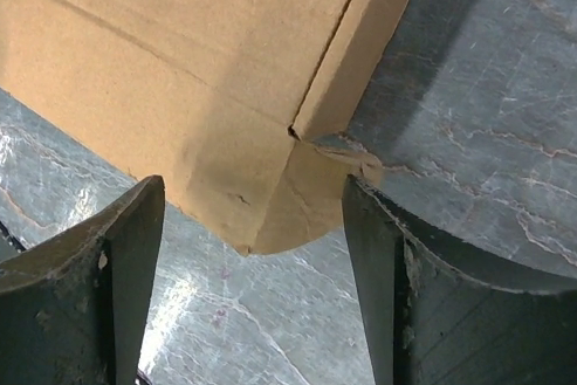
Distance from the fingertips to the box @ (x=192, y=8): 61 mm.
